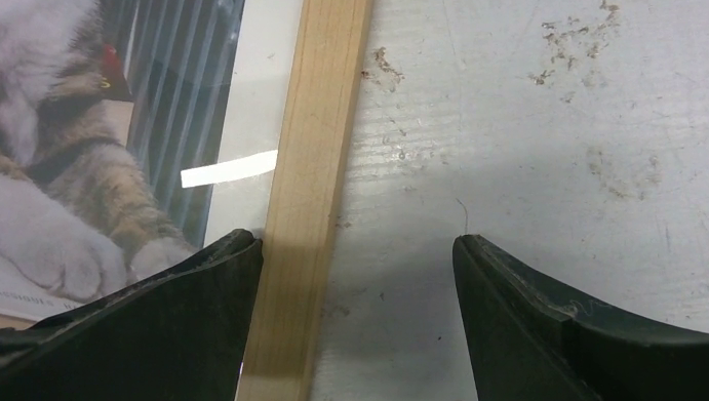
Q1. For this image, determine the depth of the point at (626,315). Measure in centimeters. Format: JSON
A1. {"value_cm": 8.1}

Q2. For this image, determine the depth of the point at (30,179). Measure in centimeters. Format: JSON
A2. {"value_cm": 17.3}

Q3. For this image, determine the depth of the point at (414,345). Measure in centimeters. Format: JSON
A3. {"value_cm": 15.8}

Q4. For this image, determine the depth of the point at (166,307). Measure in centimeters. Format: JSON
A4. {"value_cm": 8.6}

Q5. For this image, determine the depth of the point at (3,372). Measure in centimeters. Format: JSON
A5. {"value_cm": 4.7}

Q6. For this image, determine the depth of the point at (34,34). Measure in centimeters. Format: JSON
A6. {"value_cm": 17.1}

